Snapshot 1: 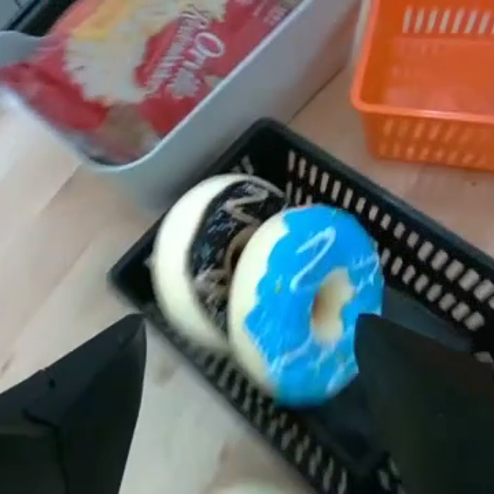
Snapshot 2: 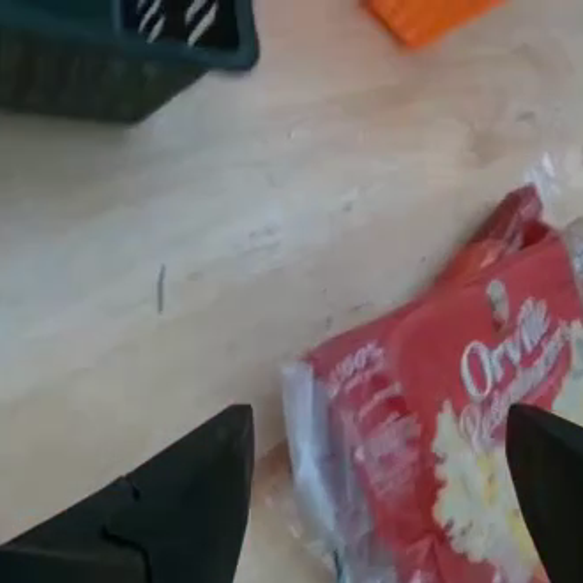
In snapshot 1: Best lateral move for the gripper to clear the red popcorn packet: right.
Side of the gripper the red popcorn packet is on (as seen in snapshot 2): right
